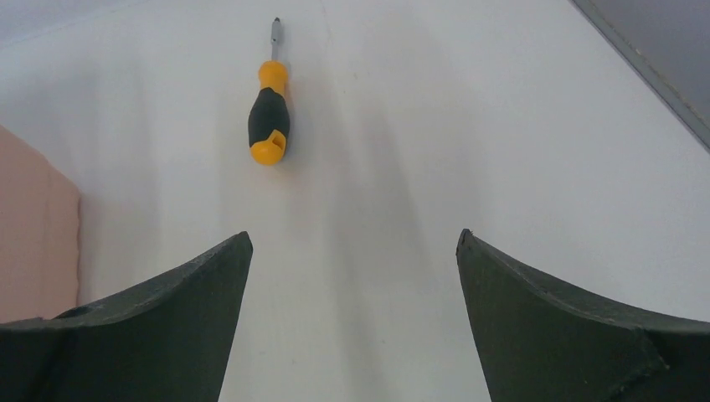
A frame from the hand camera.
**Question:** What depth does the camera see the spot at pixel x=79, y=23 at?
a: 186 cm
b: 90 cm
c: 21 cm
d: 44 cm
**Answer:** d

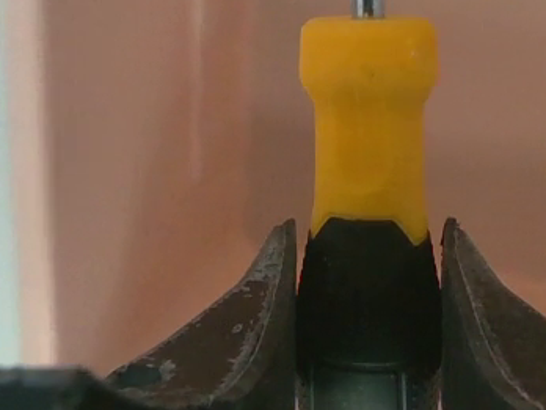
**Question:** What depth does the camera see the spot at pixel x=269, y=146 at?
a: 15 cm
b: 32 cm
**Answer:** b

